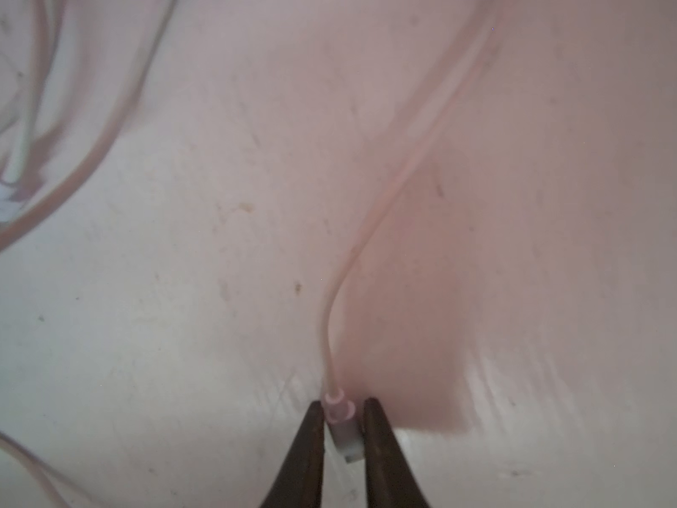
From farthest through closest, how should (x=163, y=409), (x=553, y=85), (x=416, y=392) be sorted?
1. (x=163, y=409)
2. (x=416, y=392)
3. (x=553, y=85)

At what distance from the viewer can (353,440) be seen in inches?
3.82

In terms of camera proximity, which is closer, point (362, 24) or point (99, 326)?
point (362, 24)

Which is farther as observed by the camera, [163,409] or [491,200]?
[163,409]

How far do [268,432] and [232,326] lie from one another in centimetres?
4.1

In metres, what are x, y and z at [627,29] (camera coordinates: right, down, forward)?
(0.070, -0.050, 0.066)

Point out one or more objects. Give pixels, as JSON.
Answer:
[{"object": "thin pale cable", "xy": [377, 211]}]

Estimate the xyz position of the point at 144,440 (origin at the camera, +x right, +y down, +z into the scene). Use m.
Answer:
(-0.079, 0.071, 0.119)

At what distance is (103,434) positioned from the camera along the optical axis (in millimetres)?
123

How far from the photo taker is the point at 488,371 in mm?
88

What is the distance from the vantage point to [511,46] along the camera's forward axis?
7.1 cm

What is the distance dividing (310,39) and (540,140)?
0.068 meters

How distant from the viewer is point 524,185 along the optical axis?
0.076 m

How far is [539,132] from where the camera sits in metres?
0.073

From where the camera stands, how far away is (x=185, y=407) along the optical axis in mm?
112

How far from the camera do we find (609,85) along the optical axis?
6.9cm

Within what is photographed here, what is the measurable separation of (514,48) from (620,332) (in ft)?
0.258

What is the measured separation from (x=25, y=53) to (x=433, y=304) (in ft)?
0.506
